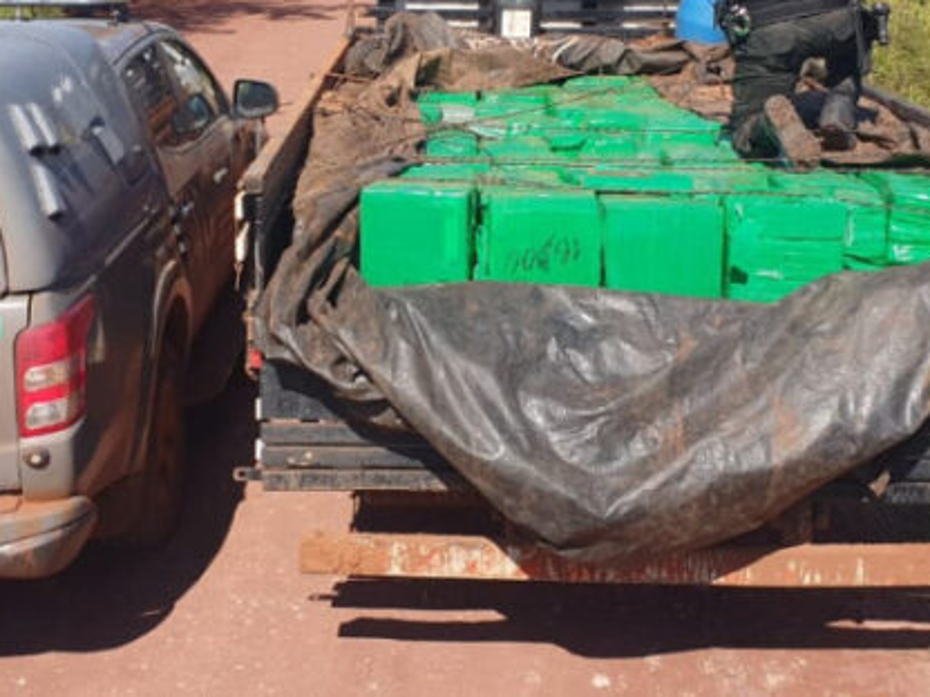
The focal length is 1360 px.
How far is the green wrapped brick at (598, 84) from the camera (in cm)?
680.3
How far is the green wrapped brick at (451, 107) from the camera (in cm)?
578.5
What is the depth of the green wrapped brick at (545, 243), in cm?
392.8
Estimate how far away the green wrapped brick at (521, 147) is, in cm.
497.3
